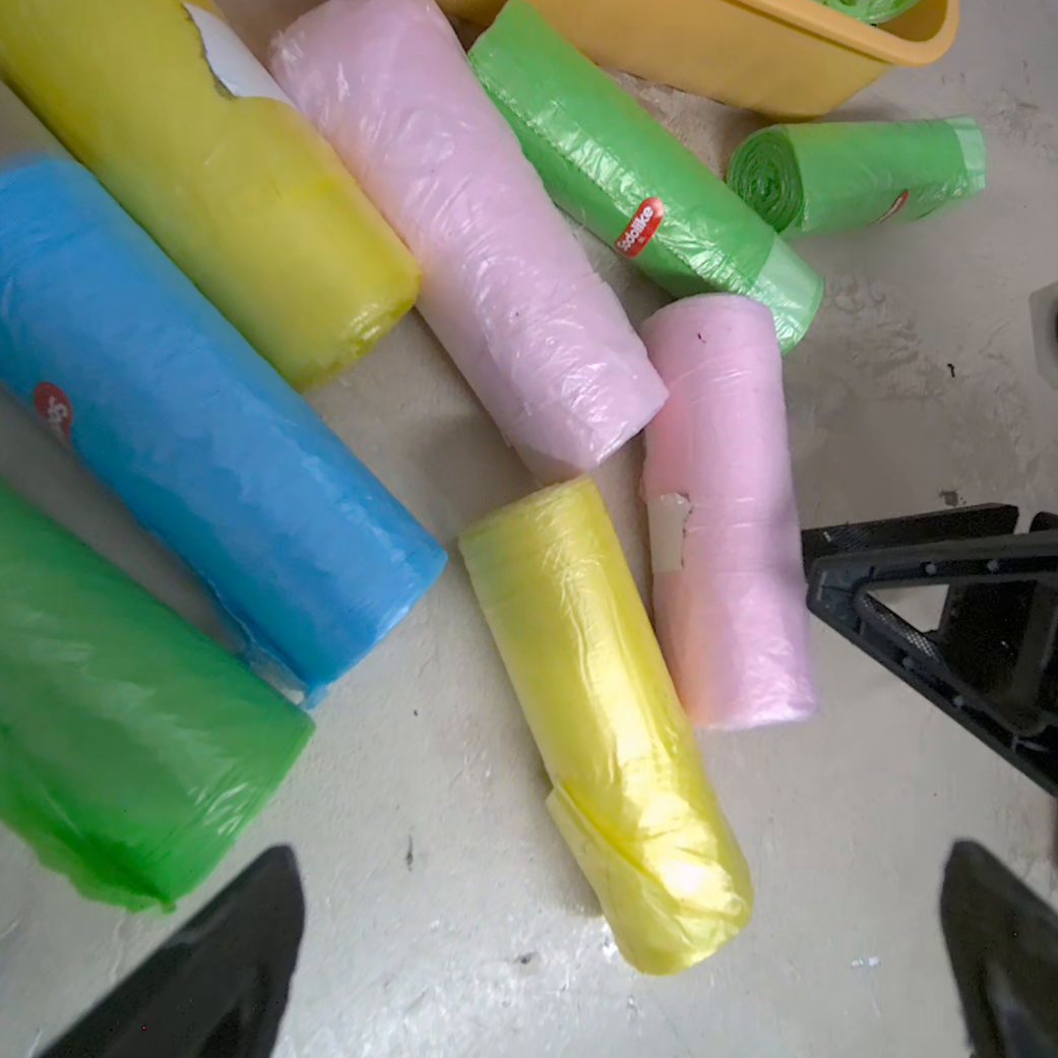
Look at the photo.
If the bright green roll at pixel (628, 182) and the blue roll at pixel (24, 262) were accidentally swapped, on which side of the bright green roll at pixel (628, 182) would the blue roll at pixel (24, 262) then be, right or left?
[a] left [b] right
[b] right
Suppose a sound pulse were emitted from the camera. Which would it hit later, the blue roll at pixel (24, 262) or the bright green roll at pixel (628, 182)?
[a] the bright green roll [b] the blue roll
[a] the bright green roll
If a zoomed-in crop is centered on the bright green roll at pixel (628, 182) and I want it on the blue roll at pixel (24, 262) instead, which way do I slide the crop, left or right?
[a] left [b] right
[a] left
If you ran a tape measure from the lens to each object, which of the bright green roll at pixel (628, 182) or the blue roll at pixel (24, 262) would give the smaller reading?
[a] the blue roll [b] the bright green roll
[a] the blue roll
